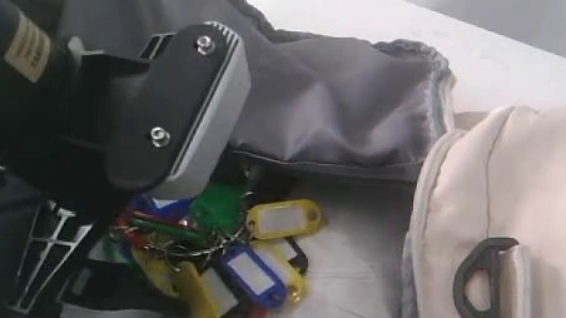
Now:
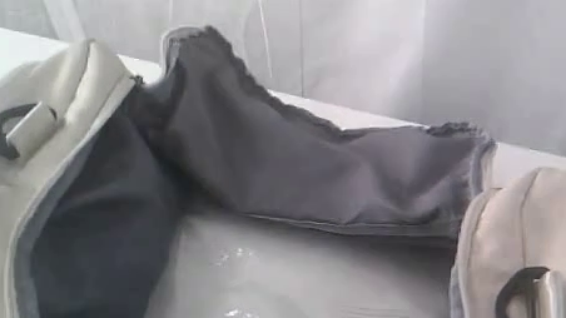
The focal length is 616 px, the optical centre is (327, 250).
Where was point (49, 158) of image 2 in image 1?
hidden
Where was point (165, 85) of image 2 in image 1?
out of view
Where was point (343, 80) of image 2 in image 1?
out of view
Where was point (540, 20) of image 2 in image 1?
out of view
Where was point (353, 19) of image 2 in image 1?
out of view
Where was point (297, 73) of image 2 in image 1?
out of view
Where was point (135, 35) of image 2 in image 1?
out of view
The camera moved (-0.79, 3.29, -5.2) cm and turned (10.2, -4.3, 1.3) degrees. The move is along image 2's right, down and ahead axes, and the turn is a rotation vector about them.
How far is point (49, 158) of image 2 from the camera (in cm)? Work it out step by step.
Match in image 1: hidden, so can't triangulate
Depth ≈ 38.4 cm
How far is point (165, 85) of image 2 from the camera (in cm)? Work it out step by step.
Match in image 1: out of view, so can't triangulate
Depth ≈ 48.0 cm
